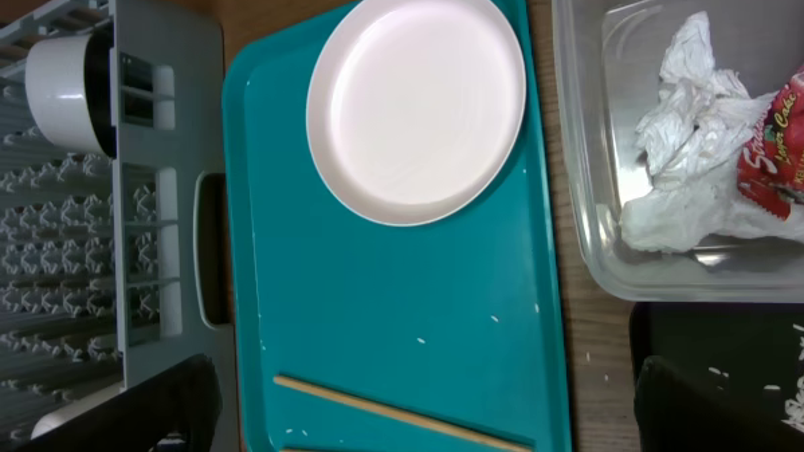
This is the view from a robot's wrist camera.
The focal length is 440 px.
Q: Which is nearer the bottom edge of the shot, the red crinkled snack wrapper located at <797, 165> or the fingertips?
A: the fingertips
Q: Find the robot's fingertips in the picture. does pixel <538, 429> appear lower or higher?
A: lower
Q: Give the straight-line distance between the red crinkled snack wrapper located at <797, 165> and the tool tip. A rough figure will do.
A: 8 inches
